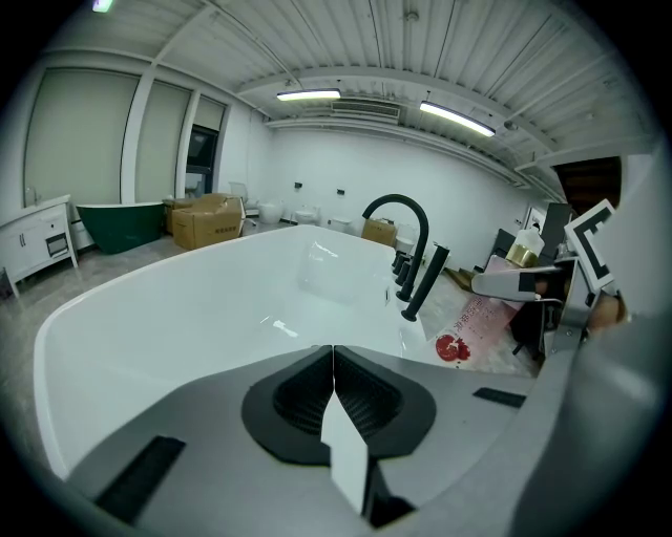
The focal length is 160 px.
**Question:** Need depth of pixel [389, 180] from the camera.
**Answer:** The camera sees pixel [389, 180] at a depth of 311 cm.

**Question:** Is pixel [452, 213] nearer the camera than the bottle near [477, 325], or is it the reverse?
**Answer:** Pixel [452, 213] and the bottle near [477, 325] differ in depth, and the closer of them is the bottle near [477, 325].

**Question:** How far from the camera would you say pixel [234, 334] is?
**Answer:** In camera coordinates, pixel [234, 334] has a depth of 62 cm.

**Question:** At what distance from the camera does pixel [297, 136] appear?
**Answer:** The depth of pixel [297, 136] is 325 cm.

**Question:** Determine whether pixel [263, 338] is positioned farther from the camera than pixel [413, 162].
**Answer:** No.

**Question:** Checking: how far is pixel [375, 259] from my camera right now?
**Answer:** The camera is separated from pixel [375, 259] by 110 cm.

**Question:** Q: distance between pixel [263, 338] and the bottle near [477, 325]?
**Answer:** The distance separating pixel [263, 338] and the bottle near [477, 325] is roughly 83 cm.

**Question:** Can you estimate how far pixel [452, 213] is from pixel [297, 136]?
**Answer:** The vector from pixel [297, 136] to pixel [452, 213] has a length of 415 cm.

